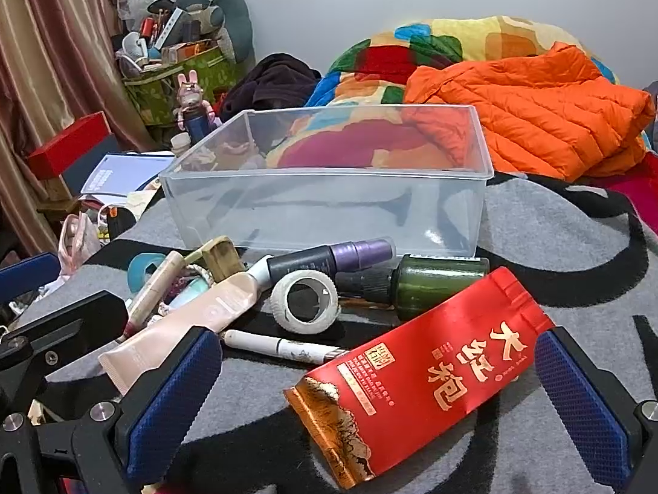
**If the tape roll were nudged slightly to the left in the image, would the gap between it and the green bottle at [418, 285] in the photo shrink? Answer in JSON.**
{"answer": "no"}

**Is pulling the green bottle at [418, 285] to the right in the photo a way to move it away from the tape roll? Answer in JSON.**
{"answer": "yes"}

